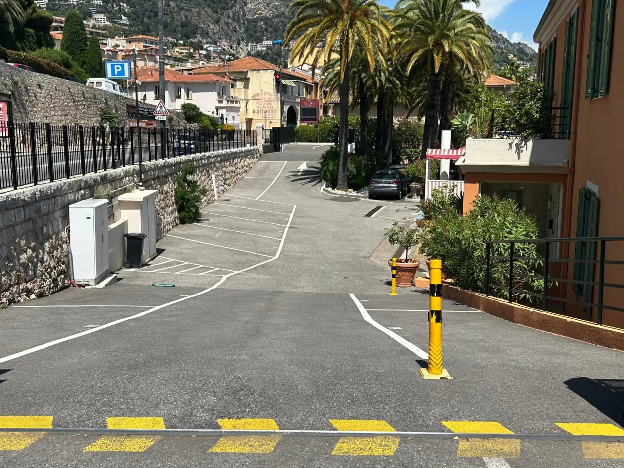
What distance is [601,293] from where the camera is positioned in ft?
25.6

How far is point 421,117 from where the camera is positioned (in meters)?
59.2

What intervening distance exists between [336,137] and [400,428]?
4626 cm

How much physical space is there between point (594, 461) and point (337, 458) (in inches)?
70.6

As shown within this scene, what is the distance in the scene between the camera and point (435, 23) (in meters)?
34.4

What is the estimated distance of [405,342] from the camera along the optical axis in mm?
7949

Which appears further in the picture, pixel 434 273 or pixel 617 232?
pixel 617 232

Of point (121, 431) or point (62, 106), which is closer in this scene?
point (121, 431)

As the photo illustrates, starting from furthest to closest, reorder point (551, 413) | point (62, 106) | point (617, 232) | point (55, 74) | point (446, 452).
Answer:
point (55, 74), point (62, 106), point (617, 232), point (551, 413), point (446, 452)

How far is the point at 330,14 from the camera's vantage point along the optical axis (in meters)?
34.6

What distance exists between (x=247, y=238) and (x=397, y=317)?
50.0ft

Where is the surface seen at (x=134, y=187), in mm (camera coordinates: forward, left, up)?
(20924, 6278, 1656)

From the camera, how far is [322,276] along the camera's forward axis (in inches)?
757

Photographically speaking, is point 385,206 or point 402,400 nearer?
point 402,400

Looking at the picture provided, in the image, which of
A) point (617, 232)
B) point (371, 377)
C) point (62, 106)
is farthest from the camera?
point (62, 106)

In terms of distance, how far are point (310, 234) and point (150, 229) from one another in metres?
8.97

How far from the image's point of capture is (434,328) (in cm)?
598

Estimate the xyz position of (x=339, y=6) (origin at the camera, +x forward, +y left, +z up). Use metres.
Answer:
(34.26, -1.61, 13.16)

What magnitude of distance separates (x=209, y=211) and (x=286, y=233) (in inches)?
245

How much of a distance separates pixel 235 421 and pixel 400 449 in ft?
4.44

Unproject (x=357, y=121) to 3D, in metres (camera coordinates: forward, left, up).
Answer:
(77.37, -5.87, 14.61)

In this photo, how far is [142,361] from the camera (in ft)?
21.9

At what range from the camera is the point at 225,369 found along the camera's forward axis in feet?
20.7
